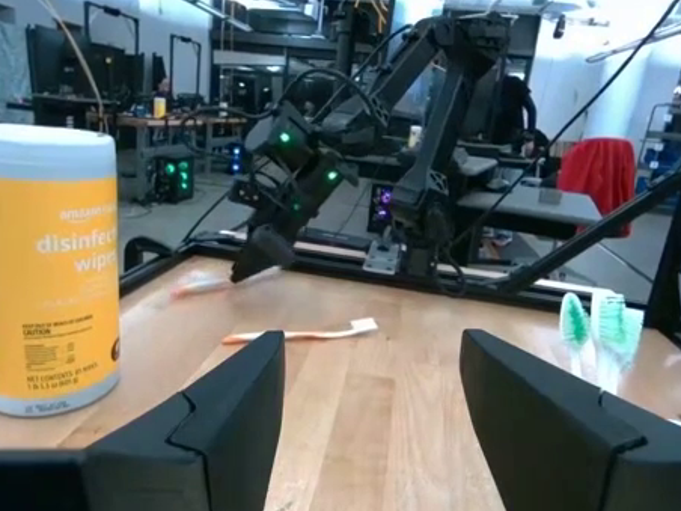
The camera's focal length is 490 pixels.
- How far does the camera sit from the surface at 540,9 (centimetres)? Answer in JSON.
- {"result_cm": 494.7}
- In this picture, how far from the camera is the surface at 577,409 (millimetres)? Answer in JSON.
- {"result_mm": 69}
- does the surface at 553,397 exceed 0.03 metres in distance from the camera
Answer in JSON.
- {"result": true}
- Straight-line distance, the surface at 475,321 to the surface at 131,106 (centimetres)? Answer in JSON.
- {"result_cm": 486.7}
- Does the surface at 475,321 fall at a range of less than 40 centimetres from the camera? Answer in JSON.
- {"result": false}
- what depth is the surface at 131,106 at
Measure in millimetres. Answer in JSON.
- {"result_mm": 4710}
